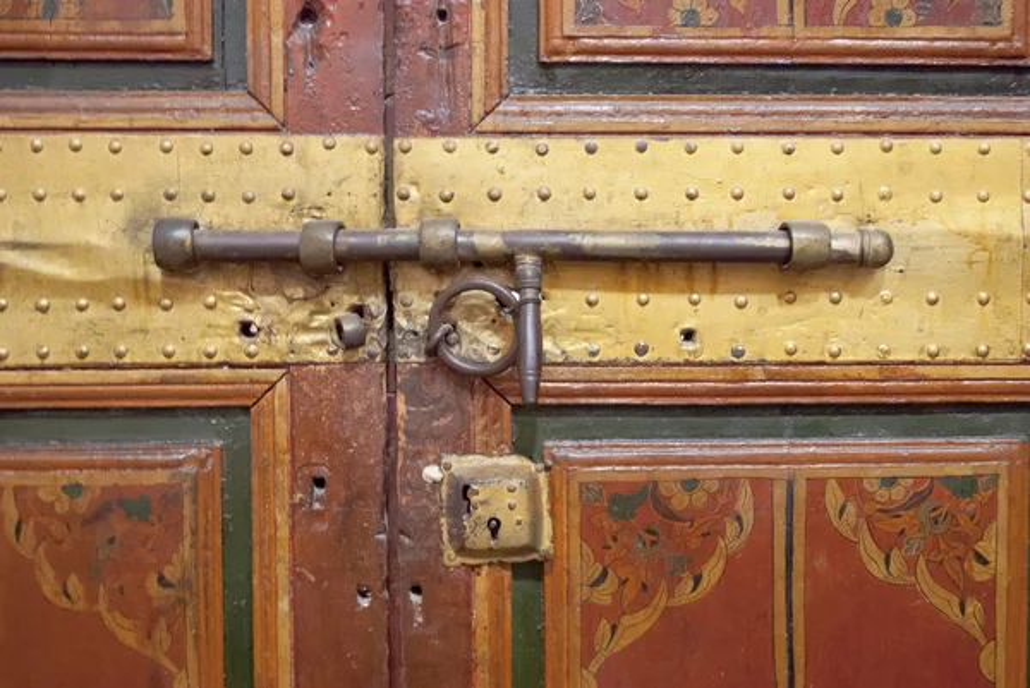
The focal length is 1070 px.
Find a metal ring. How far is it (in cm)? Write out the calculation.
Position in the image: (438, 323)
Edges: (469, 280), (476, 374)
Size in pixels = sqrt((476 - 469)^2 + (374 - 280)^2) = 94 px
Physical size: about 5.9 cm
Depth = focal length * physical size / size in pixels = 1070 * 5.9 / 94 = 67.2 cm
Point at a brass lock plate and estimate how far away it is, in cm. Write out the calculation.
Position in the image: (495, 510)
Edges: (442, 460), (548, 556)
Size in pixels = sqrt((548 - 442)^2 + (556 - 460)^2) = 143 px
Physical size: about 9.3 cm
Depth = focal length * physical size / size in pixels = 1070 * 9.3 / 143 = 69.6 cm
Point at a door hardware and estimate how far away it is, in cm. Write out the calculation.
Position in the image: (508, 249)
Edges: (158, 265), (890, 259)
Size in pixels = sqrt((890 - 158)^2 + (265 - 259)^2) = 732 px
Physical size: about 45.3 cm
Depth = focal length * physical size / size in pixels = 1070 * 45.3 / 732 = 66.2 cm
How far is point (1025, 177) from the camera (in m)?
0.701
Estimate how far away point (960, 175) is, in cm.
69.9
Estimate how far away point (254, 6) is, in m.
0.691
